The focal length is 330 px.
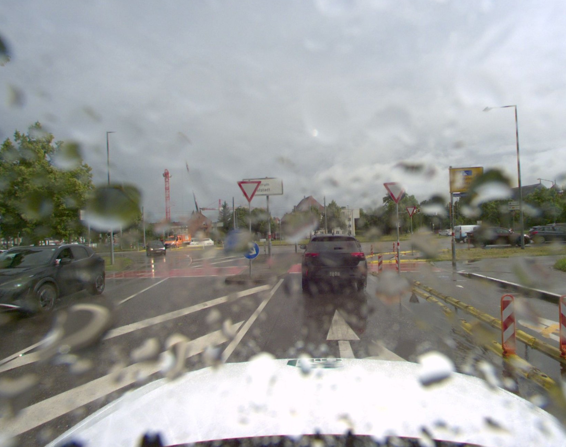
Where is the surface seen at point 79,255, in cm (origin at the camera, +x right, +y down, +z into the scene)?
(-597, 94, 1042)

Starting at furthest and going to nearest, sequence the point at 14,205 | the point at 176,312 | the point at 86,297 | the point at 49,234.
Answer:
1. the point at 49,234
2. the point at 14,205
3. the point at 86,297
4. the point at 176,312

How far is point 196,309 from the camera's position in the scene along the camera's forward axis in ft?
23.7

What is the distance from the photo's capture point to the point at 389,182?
446 inches

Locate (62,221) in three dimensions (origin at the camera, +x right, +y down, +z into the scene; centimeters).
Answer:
(-1702, -13, 2761)

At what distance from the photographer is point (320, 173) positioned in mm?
15581

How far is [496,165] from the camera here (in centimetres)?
1393

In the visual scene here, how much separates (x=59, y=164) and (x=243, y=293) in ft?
113

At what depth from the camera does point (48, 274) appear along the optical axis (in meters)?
8.48

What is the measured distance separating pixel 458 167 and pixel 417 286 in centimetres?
819

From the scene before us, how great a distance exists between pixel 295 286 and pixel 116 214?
84667 millimetres

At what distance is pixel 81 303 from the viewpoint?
924 centimetres

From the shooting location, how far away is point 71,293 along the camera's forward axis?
359 inches

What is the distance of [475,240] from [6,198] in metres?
40.2

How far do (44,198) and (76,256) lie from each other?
21.9 meters

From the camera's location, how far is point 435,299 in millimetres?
6787

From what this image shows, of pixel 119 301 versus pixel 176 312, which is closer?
pixel 176 312

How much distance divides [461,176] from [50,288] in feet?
50.5

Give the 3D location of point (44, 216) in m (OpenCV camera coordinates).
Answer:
(-20.64, -0.59, 31.09)

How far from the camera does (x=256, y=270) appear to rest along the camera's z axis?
1492cm

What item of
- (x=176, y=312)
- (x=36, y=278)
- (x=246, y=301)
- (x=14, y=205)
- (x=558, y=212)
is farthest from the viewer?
(x=558, y=212)

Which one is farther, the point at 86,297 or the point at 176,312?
the point at 86,297
